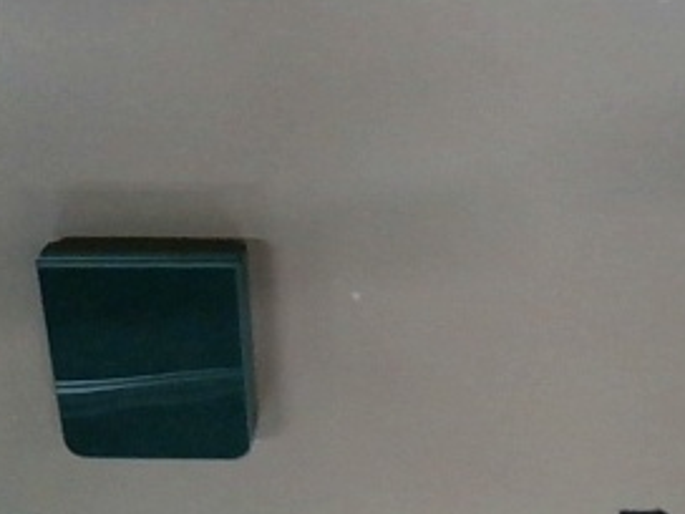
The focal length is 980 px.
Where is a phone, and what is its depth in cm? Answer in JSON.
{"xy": [149, 346], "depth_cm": 34.0}
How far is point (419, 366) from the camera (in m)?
0.361
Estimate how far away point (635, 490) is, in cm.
37.7
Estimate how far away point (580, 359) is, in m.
0.358
